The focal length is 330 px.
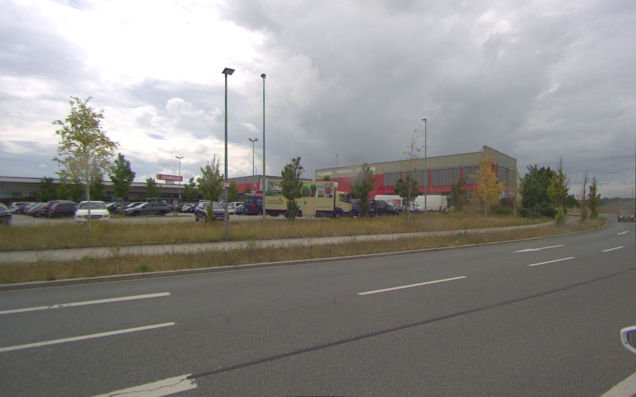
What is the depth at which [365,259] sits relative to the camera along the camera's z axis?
31.4ft

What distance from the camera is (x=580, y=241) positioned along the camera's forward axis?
14944 millimetres

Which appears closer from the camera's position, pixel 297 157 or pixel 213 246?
pixel 213 246

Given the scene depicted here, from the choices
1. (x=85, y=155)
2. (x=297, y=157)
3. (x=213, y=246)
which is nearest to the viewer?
(x=213, y=246)

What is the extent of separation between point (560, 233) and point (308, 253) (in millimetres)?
18342

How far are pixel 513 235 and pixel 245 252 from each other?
14.1m

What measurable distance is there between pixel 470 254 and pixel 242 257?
7202mm

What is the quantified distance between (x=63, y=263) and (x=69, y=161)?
5253 mm

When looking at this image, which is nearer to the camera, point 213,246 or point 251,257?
point 251,257

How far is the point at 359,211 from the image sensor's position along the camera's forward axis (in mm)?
29711

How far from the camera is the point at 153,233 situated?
13.7 metres

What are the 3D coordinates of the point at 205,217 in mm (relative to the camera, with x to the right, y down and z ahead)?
(-7629, 1058, 21625)

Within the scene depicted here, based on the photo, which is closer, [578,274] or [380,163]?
[578,274]

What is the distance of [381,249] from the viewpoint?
11.2 meters

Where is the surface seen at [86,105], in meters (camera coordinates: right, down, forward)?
(-9.19, -3.62, 12.85)

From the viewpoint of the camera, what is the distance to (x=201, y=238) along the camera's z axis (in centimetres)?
1356

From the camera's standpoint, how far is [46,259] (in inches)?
339

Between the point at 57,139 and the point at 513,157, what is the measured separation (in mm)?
81532

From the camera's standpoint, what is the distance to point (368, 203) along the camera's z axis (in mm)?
32545

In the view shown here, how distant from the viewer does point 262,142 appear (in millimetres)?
24023

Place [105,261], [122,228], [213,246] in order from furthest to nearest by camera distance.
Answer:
[122,228]
[213,246]
[105,261]

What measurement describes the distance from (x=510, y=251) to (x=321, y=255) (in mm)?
6828

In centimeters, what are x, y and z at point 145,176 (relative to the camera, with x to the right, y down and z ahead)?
(-3967, -544, 7408)
